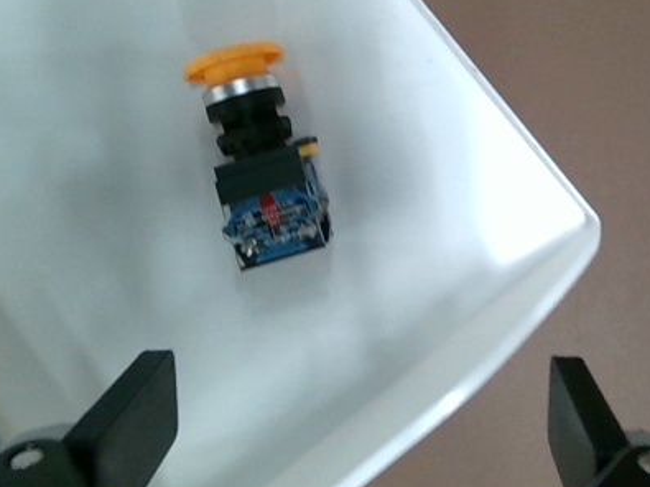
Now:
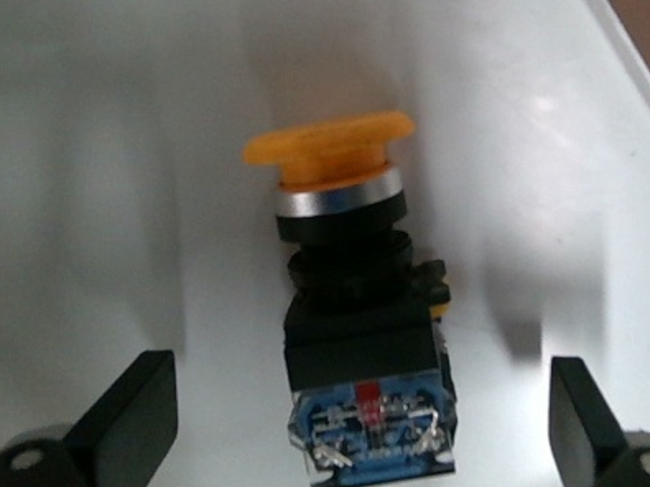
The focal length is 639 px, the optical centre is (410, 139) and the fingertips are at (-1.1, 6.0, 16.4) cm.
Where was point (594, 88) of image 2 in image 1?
[401, 25]
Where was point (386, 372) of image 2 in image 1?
[276, 187]
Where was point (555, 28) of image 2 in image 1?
out of view
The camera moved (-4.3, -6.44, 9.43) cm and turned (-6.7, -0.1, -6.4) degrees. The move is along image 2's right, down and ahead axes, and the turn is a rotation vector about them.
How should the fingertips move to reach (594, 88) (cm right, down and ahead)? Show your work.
Same point in image 1: (401, 25)
Lens distortion: small
With the camera's turn undone = (401, 25) rotated by (6.7, 0.1, 6.4) degrees = (419, -54)
Disparity in x = 419 − 594 = -175 px
Pixels from centre = 419 − 410 = 9 px
Depth = (focal length × move right − pixels from centre × move ahead) ÷ disparity = (639 × (-4.3) − 9 × 9.43) ÷ (-175) = (-2747.7 − 84.87) ÷ (-175) = -2832.57 ÷ (-175) = 16.2 cm
Right of the camera = (x − centre x) × depth ÷ focal length = (594 − 410) × 16.2 ÷ 639 = 4.7 cm
Down from the camera = (y − centre y) × depth ÷ focal length = (88 − 139) × 16.2 ÷ 639 = -1.3 cm
Offset = (right, down, depth) − fingertips = (4.7, -1.3, 16.2) − (-1.1, 6.0, 16.4) = (5.8, -7.3, -0.2) cm
Is that point where the fingertips would close? no
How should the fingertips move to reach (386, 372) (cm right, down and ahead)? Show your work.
Same point in image 1: (276, 187)
Lens distortion: small
With the camera's turn undone = (276, 187) rotated by (6.7, 0.1, 6.4) degrees = (277, 97)
Disparity in y = 97 − 372 = -275 px
Pixels from centre = 97 − 139 = -42 px
Depth = (focal length × move down − pixels from centre × move ahead) ÷ disparity = (639 × (-6.44) − (-42) × 9.43) ÷ (-275) = (-4115.16 − (-396.06)) ÷ (-275) = -3719.1 ÷ (-275) = 13.5 cm
Right of the camera = (x − centre x) × depth ÷ focal length = (386 − 410) × 13.5 ÷ 639 = -0.5 cm
Down from the camera = (y − centre y) × depth ÷ focal length = (372 − 139) × 13.5 ÷ 639 = 4.9 cm
Offset = (right, down, depth) − fingertips = (-0.5, 4.9, 13.5) − (-1.1, 6.0, 16.4) = (0.6, -1.1, -2.9) cm
Is that point where the fingertips would close? maybe
